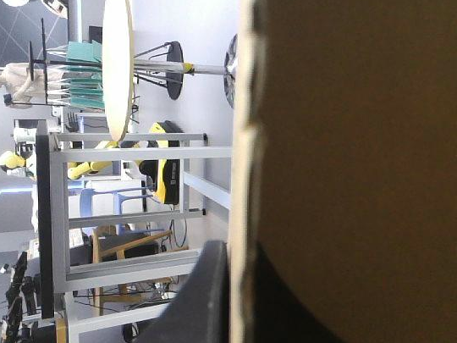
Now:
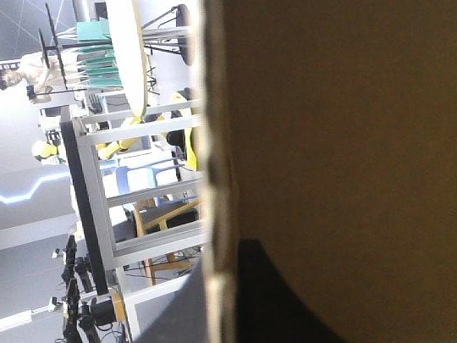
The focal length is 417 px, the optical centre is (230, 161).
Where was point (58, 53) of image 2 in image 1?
[45, 68]
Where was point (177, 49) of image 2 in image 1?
[164, 82]
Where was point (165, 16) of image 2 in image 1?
[157, 50]
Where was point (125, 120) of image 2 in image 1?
[100, 143]
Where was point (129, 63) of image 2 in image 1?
[116, 86]
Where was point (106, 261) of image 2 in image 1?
[57, 283]
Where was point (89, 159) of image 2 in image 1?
[58, 176]
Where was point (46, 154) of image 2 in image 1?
[13, 165]
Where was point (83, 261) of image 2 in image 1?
[31, 281]
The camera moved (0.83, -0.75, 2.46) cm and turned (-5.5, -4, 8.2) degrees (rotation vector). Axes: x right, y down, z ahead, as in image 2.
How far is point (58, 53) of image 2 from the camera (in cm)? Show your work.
Match in image 1: (45, 68)
Lens distortion: small
With the camera's turn undone = (45, 68) rotated by (5.5, 4, -8.2) degrees = (61, 54)
Disparity in x = 61 - 58 = 3 px, too small to triangulate
Depth ≈ 346.4 cm
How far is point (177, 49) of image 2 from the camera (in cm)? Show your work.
Match in image 1: (164, 82)
Lens distortion: small
With the camera's turn undone = (164, 82) rotated by (5.5, 4, -8.2) degrees = (179, 49)
Disparity in x = 179 - 177 = 2 px, too small to triangulate
Depth ≈ 361.0 cm
